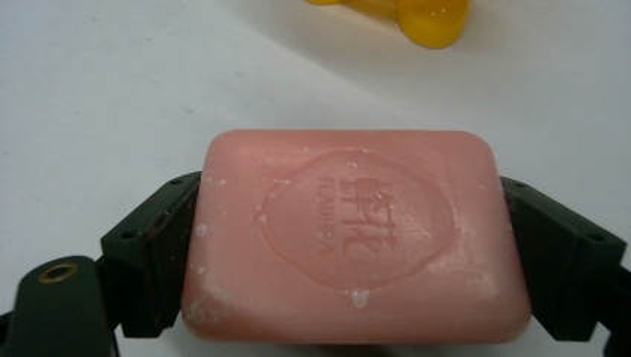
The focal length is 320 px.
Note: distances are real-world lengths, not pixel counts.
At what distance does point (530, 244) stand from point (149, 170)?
0.13 meters

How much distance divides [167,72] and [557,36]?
18.2cm

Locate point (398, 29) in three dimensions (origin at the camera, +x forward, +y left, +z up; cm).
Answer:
(15.5, -4.0, 7.2)

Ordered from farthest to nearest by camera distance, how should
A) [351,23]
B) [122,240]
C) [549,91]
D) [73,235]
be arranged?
[351,23]
[549,91]
[73,235]
[122,240]

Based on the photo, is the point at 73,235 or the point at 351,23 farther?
the point at 351,23

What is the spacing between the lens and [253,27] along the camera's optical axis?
0.16 metres

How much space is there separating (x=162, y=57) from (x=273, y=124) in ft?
0.22

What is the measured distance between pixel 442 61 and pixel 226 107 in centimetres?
9.8

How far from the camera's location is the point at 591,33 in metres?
0.15

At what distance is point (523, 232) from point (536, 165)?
5.9 centimetres

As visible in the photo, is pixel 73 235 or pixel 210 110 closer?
pixel 73 235

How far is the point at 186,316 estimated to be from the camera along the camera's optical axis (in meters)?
0.07

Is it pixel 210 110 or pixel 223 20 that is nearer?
pixel 210 110

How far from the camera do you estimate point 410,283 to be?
6.8 centimetres

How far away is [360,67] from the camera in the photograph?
5.71 inches

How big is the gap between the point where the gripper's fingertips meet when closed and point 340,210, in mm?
38

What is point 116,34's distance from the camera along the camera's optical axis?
161mm

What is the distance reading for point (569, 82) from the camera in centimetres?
13.7

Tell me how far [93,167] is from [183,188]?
0.07 m

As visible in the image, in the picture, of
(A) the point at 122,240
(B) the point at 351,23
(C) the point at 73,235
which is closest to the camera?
(A) the point at 122,240

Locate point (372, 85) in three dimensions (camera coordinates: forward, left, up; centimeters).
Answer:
(14.0, -2.5, 4.0)

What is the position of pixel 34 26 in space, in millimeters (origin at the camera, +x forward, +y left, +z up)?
(167, 145, 79)

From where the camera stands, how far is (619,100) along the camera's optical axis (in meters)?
0.13

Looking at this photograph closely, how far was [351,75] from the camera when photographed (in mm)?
144

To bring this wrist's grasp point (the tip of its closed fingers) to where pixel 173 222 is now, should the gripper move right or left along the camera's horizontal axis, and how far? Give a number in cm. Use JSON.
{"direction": "left", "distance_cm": 4.1}

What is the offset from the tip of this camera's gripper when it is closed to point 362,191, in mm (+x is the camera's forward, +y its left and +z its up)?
(-36, -2, 3)

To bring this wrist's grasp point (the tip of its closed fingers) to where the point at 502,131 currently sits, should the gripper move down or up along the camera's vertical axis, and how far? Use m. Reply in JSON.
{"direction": "up", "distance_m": 0.025}
